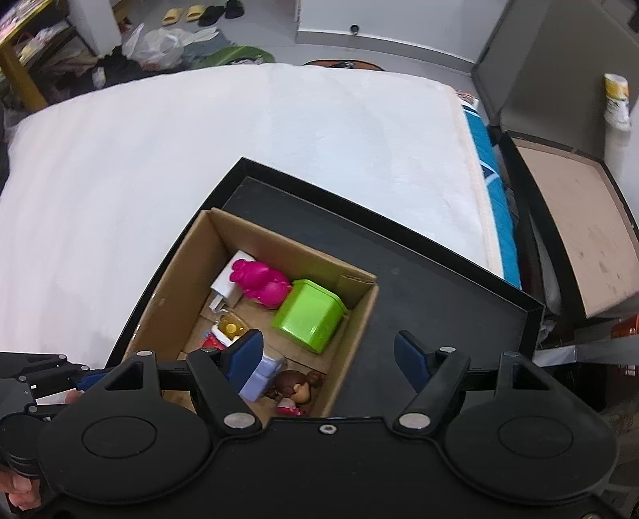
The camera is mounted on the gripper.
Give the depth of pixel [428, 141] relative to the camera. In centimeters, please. 40.6 centimeters
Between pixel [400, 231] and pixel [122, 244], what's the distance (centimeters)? 34.9 centimeters
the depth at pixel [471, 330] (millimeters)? 318 millimeters
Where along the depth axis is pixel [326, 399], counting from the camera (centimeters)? 20.6 centimeters
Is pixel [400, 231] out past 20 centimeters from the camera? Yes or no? yes
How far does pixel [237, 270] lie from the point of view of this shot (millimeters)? 260 millimeters
